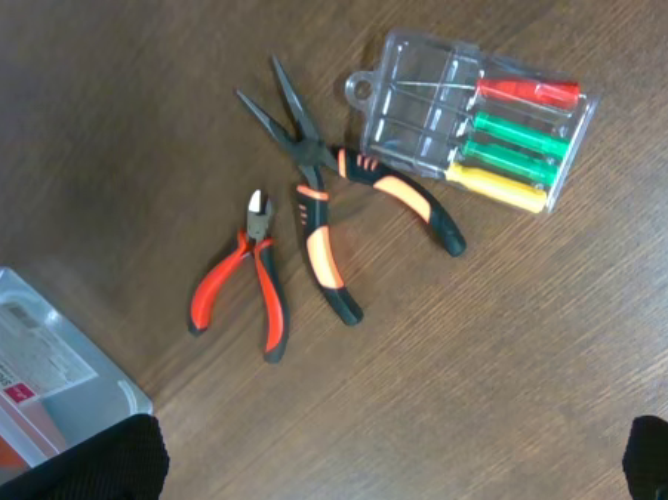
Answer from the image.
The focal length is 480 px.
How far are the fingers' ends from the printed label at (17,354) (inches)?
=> roughly 13 inches
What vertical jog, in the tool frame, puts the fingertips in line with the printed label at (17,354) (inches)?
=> down by 4 inches
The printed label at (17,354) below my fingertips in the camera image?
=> no
